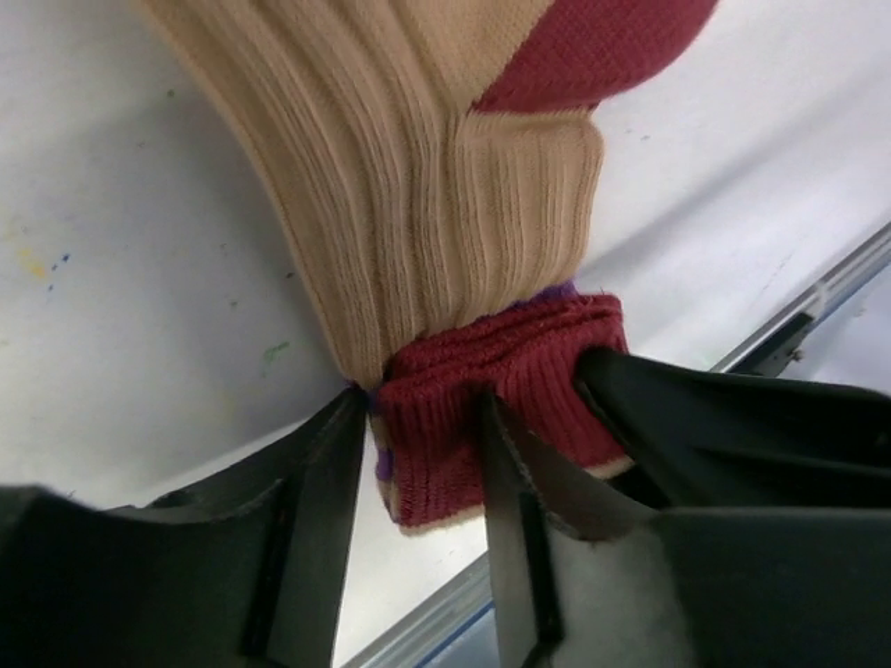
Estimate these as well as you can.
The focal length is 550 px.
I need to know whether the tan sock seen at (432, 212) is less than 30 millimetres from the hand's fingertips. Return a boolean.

false

